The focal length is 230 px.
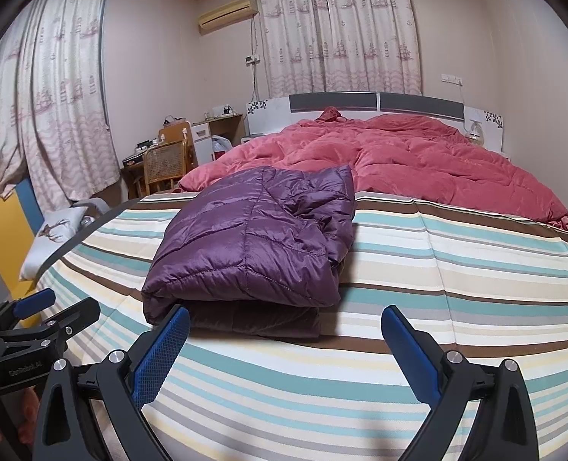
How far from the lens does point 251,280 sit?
199 mm

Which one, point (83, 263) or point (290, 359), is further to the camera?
point (83, 263)

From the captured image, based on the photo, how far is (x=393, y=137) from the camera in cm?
120.0

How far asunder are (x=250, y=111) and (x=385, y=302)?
2.729 m

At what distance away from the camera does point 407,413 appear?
0.134 metres

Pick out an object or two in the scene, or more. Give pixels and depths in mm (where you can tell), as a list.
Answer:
- rumpled red quilt [418, 159]: 767 mm
- purple jacket [254, 249]
- striped sheet [457, 263]: 288 mm
- wicker chair [166, 165]: 1490 mm
- curtains [58, 95]

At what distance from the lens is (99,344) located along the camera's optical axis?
211mm

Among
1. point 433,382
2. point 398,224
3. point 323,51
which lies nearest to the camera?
point 433,382

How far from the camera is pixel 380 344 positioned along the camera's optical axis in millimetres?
203

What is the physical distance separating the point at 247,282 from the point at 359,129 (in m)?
1.755

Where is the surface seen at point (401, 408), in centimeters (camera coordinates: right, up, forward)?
(10.1, -15.0, 14.0)

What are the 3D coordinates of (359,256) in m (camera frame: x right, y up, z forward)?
(0.108, -0.036, 0.325)

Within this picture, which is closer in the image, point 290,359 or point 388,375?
point 388,375

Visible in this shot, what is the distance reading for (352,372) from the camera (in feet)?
0.599

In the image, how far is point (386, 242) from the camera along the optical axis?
1.131ft

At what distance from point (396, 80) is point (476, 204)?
1957mm

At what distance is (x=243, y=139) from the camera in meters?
2.497

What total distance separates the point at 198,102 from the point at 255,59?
0.862m
